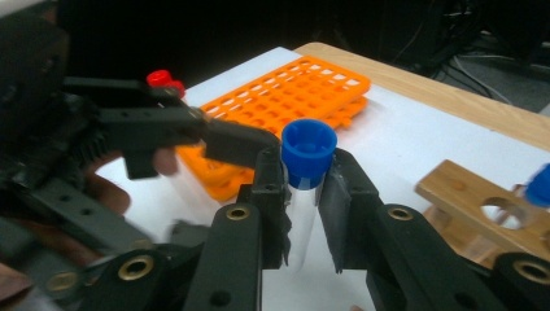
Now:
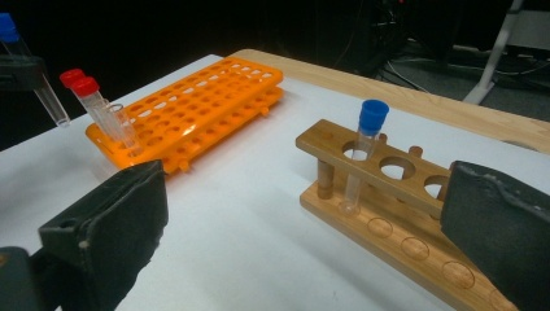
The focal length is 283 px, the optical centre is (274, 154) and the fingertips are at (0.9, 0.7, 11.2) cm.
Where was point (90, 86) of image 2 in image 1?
[177, 92]
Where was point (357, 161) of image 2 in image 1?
[508, 230]
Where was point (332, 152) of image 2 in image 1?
[471, 211]
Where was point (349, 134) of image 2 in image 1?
[490, 187]
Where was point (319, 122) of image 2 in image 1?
[444, 163]
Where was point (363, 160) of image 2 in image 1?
[515, 228]
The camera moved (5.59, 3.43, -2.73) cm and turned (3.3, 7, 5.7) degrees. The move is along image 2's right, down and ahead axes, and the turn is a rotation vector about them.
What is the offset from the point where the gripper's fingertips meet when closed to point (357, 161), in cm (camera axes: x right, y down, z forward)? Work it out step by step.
In image 1: (508, 230)
Lens distortion: small
Corrected for the turn = (508, 230) rotated by (-3.3, -7, -5.7) degrees = (464, 220)
Parallax in x = 464 - 357 = 107 px
Pixels from centre = 464 - 274 = 190 px
Depth = (focal length * move right - pixels from centre * move ahead) / parallax = (283 * 5.59 - 190 * (-2.73)) / 107 = (1581.97 - (-518.7)) / 107 = 2100.67 / 107 = 19.6 cm
Right of the camera = (x - centre x) * depth / focal length = (357 - 274) * 19.6 / 283 = 5.7 cm
Down from the camera = (y - centre y) * depth / focal length = (161 - 154) * 19.6 / 283 = 0.5 cm
Offset = (right, down, depth) - fingertips = (5.7, 0.5, 19.6) - (0.9, 0.7, 11.2) = (4.8, -0.2, 8.4) cm
Between the fingers? no
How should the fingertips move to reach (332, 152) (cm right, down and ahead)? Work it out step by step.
In image 1: (471, 211)
Lens distortion: small
Corrected for the turn = (471, 211) rotated by (-3.3, -7, -5.7) degrees = (430, 206)
Parallax in x = 430 - 332 = 98 px
Pixels from centre = 430 - 274 = 156 px
Depth = (focal length * move right - pixels from centre * move ahead) / parallax = (283 * 5.59 - 156 * (-2.73)) / 98 = (1581.97 - (-425.88)) / 98 = 2007.85 / 98 = 20.5 cm
Right of the camera = (x - centre x) * depth / focal length = (332 - 274) * 20.5 / 283 = 4.2 cm
Down from the camera = (y - centre y) * depth / focal length = (152 - 154) * 20.5 / 283 = -0.1 cm
Offset = (right, down, depth) - fingertips = (4.2, -0.1, 20.5) - (0.9, 0.7, 11.2) = (3.3, -0.8, 9.3) cm
Between the fingers? no
